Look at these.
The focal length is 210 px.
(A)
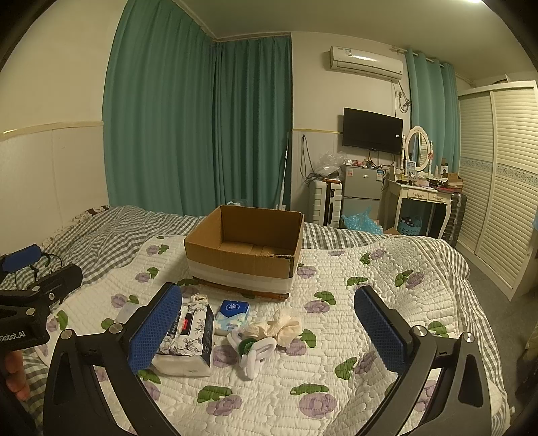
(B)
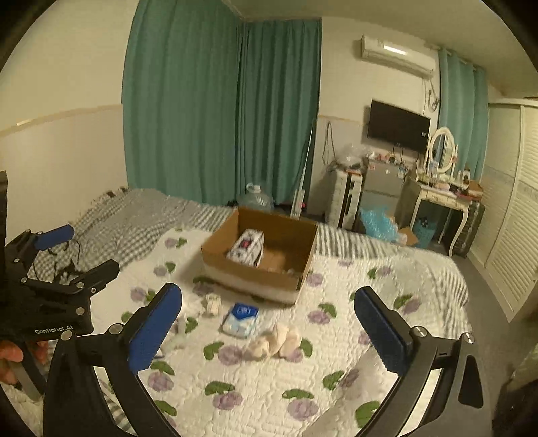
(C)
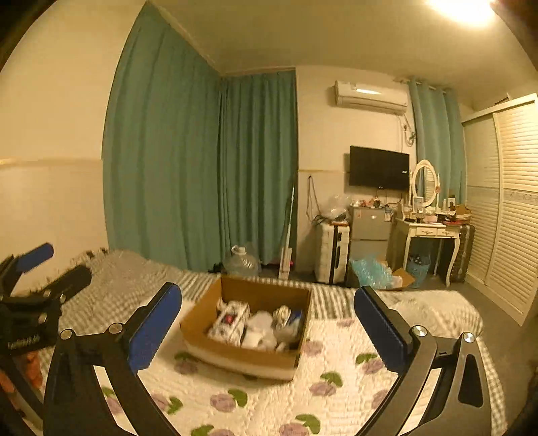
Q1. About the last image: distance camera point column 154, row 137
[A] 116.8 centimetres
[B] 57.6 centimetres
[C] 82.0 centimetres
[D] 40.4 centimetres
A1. [A] 116.8 centimetres

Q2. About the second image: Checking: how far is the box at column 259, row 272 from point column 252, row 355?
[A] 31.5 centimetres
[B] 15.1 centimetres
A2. [B] 15.1 centimetres

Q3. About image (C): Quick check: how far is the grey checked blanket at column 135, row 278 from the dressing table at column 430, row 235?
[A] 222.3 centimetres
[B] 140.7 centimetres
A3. [A] 222.3 centimetres

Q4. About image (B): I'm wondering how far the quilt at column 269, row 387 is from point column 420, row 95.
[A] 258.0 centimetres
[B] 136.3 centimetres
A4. [A] 258.0 centimetres

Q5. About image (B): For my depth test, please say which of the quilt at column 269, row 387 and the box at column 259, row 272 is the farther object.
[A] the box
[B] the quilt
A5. [A] the box

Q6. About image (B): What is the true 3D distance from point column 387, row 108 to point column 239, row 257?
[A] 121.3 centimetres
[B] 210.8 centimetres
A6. [B] 210.8 centimetres

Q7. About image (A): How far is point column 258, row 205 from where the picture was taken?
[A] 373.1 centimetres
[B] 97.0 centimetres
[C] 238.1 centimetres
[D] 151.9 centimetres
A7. [C] 238.1 centimetres

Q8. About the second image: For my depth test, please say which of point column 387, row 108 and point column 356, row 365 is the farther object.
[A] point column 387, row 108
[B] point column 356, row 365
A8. [A] point column 387, row 108

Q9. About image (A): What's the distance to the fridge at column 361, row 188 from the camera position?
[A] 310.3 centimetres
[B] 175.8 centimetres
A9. [B] 175.8 centimetres

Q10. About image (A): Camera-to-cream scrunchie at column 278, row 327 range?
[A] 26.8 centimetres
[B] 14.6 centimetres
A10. [A] 26.8 centimetres

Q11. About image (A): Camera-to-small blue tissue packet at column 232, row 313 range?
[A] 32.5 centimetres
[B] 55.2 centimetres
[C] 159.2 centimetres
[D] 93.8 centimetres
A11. [A] 32.5 centimetres

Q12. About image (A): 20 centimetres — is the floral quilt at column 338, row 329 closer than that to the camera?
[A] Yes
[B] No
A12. [B] No

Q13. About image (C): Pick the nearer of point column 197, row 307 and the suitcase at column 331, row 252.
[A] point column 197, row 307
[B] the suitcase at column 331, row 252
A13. [A] point column 197, row 307

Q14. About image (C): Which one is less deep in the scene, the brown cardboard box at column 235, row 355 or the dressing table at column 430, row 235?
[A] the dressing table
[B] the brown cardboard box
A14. [B] the brown cardboard box

